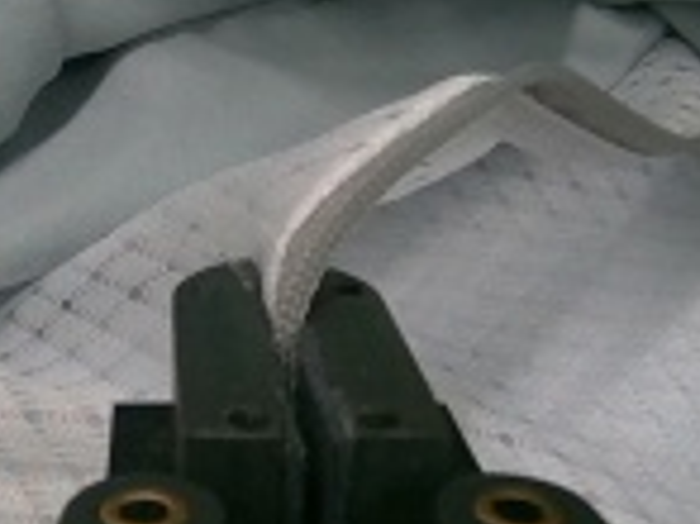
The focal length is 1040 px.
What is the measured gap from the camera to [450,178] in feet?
0.553

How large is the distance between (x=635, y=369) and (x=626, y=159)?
0.034m

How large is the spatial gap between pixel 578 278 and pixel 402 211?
0.028m

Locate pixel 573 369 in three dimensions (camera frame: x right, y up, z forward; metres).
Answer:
(0.032, -0.016, 0.158)

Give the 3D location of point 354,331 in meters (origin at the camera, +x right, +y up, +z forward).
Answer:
(0.000, -0.006, 0.093)

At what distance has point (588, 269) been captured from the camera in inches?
6.50

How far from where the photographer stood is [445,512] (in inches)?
2.78

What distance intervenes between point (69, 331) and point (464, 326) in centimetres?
6.1

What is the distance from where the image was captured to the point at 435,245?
163 millimetres

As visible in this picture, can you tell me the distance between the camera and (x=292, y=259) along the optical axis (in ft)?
0.332

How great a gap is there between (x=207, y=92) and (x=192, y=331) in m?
0.067

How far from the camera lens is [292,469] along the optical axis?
79mm

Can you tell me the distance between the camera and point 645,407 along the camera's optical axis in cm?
15.6

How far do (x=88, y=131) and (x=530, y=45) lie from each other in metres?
0.071

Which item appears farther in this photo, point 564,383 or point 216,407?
point 564,383

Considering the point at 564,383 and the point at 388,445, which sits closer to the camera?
the point at 388,445

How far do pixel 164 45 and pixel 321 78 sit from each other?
26 mm

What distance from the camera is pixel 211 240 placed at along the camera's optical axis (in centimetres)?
11.9

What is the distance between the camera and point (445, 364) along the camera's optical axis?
156 millimetres

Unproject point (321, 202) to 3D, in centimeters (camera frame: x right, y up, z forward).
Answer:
(-0.3, 0.6, 10.7)
